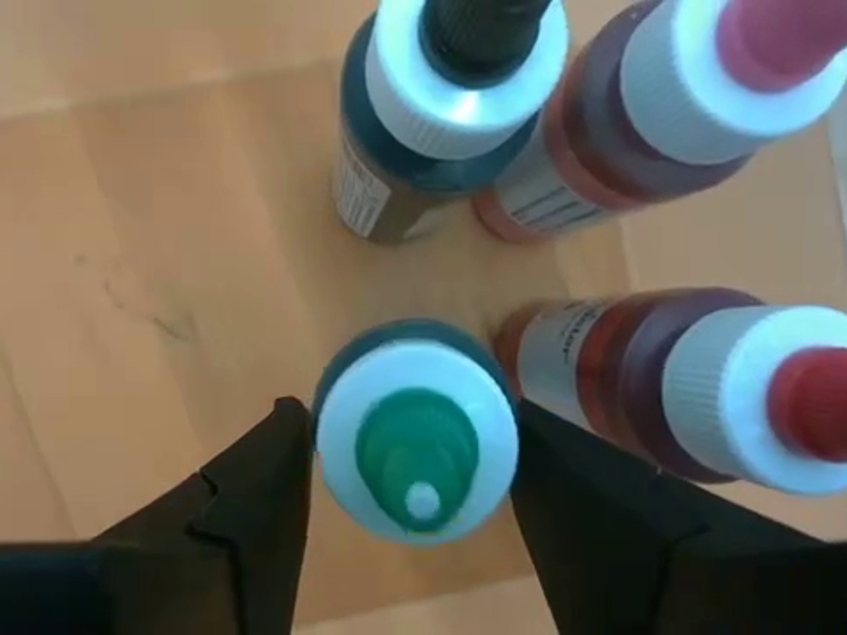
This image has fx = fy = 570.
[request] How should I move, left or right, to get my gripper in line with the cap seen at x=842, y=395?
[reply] Right!
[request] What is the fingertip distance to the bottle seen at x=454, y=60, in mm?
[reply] The bottle seen at x=454, y=60 is 63 mm away.
